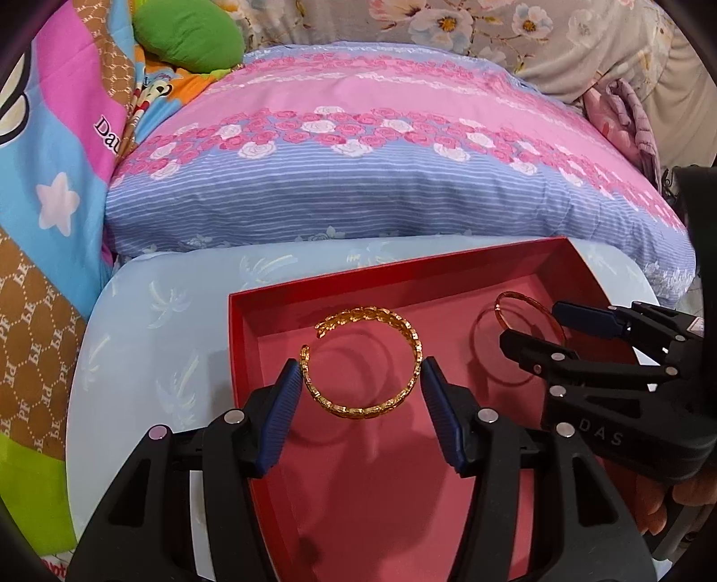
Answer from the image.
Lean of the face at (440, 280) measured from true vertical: 6 degrees
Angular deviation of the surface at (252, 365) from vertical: 3 degrees
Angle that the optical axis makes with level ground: 56 degrees
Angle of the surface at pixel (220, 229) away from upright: 18 degrees
